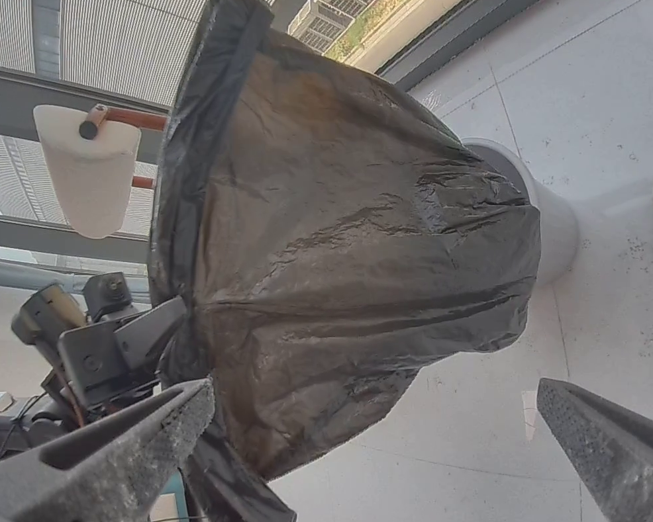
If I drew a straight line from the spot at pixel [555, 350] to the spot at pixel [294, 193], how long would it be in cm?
54.3 centimetres.

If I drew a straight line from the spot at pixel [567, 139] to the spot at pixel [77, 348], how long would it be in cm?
70.9 centimetres.

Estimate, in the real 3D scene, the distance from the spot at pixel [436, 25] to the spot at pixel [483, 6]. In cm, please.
14.1 centimetres.

